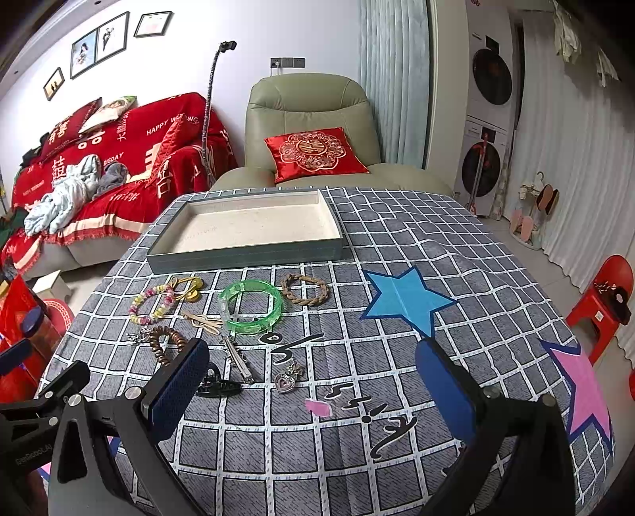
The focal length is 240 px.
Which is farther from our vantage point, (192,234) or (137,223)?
(137,223)

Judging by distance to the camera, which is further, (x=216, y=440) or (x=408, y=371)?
(x=408, y=371)

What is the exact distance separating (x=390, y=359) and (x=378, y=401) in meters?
0.048

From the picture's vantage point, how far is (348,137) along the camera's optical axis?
1216 millimetres

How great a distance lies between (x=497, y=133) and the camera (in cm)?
130.7

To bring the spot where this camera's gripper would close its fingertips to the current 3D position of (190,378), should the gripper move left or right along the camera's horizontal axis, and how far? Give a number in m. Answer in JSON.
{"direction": "left", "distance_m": 0.050}

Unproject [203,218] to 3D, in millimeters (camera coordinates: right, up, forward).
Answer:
(-219, 108, 459)

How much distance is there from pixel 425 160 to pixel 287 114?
2.685 feet

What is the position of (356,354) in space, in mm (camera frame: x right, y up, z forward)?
(44, -80, 223)

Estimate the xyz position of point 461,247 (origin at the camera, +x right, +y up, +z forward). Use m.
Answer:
(0.272, 0.043, 0.381)

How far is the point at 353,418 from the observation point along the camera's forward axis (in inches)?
6.71

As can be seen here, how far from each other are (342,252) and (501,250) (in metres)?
0.330

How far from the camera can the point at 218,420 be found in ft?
0.546

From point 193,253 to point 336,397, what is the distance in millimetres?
253

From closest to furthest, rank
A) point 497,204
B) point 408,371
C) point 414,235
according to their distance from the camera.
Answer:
point 408,371
point 414,235
point 497,204

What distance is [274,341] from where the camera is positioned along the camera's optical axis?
236 millimetres

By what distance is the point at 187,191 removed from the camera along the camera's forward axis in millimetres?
905

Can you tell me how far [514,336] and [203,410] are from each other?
0.354m

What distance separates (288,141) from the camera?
1.058 m

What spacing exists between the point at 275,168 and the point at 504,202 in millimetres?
2198

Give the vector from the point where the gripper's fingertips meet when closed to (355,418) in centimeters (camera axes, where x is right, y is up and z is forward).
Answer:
(3.5, -8.3, 4.1)

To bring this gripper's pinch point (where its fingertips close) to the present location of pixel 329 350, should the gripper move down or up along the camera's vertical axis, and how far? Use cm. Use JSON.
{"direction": "down", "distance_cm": 4.0}

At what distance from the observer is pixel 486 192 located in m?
1.645

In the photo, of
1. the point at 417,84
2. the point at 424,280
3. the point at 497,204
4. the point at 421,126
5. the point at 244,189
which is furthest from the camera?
the point at 497,204

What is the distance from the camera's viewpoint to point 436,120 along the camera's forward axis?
3.326 feet

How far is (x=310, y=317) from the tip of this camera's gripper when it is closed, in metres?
0.133
